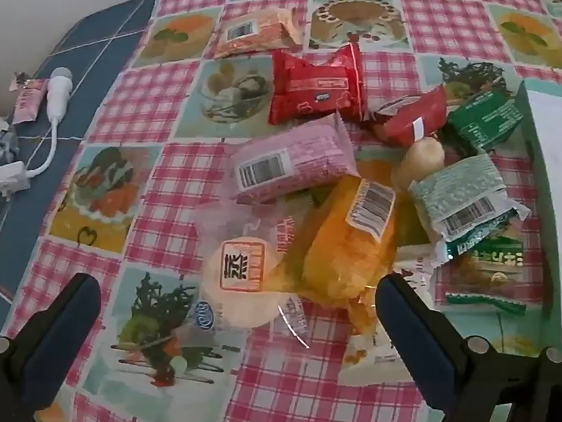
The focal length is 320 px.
**Question:** In a camera coordinate system whose z axis points into the scene, would the yellow packet at pixel column 349, row 237 sit at a lower z than the orange packet at pixel column 259, row 31?
**Answer:** Yes.

**Question:** Which would survive longer if the image were gradually cropped from the left: the yellow packet at pixel column 349, row 237 or the green-white packet at pixel column 462, row 201?
**Answer:** The green-white packet.

**Question:** Starting above the pink packet at pixel column 291, row 164, does the gripper need to move right in the image to reach the green-white packet at pixel column 462, row 201?
**Answer:** Yes.

**Question:** If the yellow packet at pixel column 349, row 237 and the orange packet at pixel column 259, row 31 were slid sideways until both sat on one line of sight from the camera, which would be hidden behind the other, the orange packet at pixel column 259, row 31 or the yellow packet at pixel column 349, row 237?
**Answer:** The orange packet.

**Question:** If the red packet at pixel column 317, row 84 and the green-white packet at pixel column 462, row 201 swapped places, would the red packet at pixel column 317, row 84 look smaller to the camera afterward?
**Answer:** No.

